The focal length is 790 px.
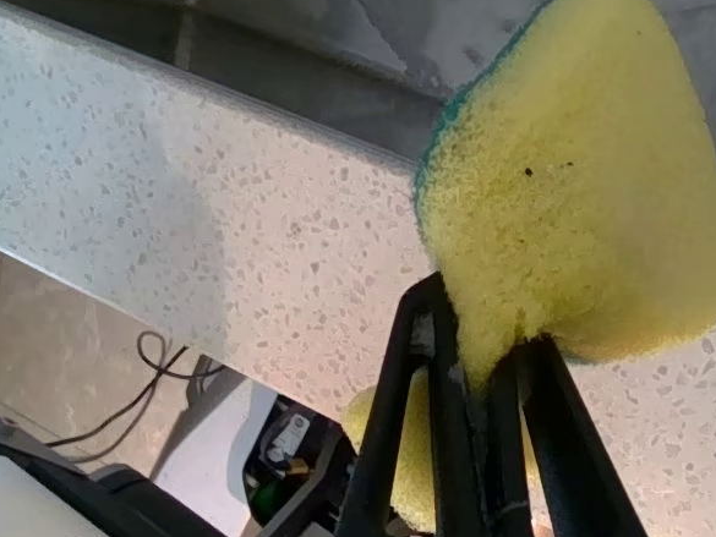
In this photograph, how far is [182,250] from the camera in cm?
32.3

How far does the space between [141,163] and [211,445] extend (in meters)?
0.850

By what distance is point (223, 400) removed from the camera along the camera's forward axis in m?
1.105

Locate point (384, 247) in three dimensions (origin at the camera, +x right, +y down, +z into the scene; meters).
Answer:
(0.010, -0.007, 0.289)

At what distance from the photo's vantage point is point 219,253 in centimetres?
31.6

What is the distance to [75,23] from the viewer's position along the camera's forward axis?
0.386 meters

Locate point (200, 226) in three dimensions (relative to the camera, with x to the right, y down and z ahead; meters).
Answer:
(-0.063, -0.016, 0.318)

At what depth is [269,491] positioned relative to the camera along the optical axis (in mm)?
1082

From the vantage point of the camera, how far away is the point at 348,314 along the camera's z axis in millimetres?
297

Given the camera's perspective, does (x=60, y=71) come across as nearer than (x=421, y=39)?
Yes

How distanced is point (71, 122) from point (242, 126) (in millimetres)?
81

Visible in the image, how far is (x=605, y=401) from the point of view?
263mm

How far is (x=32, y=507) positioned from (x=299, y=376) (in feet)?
0.580

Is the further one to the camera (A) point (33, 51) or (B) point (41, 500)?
(B) point (41, 500)

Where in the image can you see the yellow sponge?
[577,180]

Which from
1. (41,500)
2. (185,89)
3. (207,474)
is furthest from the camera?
(207,474)

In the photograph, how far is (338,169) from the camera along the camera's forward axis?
0.292 m

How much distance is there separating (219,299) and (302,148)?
70 millimetres
